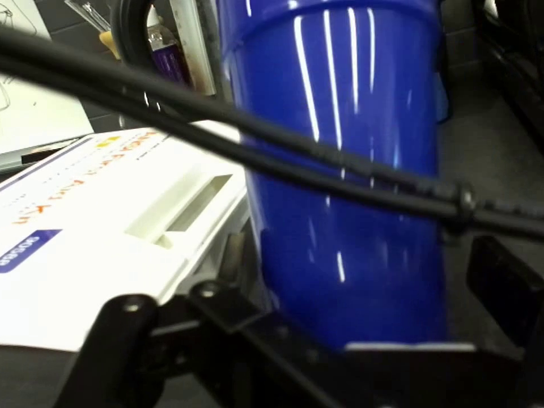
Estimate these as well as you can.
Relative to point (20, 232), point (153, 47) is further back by 26.0 centimeters.
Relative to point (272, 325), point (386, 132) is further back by 3.1 centimeters.
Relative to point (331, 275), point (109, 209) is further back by 11.4 centimeters.
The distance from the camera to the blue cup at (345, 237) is 12.7 centimeters.
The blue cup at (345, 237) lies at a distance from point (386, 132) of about 3.4 centimeters.
